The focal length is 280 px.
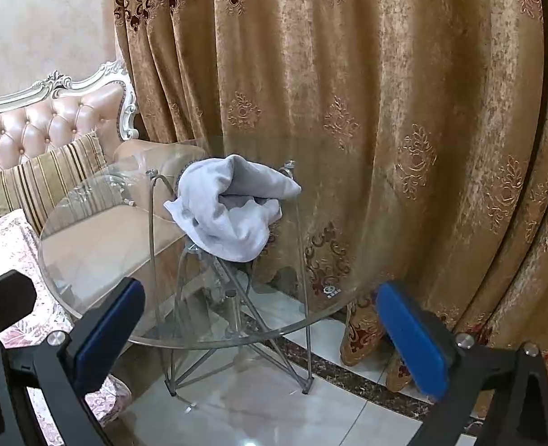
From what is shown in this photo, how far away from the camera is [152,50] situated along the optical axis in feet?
2.60

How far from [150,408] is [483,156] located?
1229 millimetres

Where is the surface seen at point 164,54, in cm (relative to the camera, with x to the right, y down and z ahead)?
(-38.9, -59.6, 79.9)

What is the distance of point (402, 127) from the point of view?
0.45 meters

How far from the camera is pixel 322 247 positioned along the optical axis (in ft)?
3.06

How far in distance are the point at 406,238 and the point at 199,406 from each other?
86.3 centimetres

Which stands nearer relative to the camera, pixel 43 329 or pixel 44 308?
pixel 43 329

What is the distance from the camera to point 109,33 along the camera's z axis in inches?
40.42

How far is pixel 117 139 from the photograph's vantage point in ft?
3.55

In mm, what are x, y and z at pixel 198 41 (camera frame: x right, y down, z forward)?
(-240, -579, 727)

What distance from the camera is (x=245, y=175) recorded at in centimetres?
40.0

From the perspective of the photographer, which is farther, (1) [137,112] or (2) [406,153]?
(1) [137,112]

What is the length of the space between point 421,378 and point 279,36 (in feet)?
2.63

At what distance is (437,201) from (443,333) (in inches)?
22.55

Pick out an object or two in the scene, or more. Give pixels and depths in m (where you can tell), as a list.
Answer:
- gold curtain (347, 79): 0.583 m
- tufted sofa (9, 137)

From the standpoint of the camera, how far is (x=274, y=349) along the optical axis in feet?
3.31

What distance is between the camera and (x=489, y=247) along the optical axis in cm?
43.9

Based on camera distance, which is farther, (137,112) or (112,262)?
(137,112)
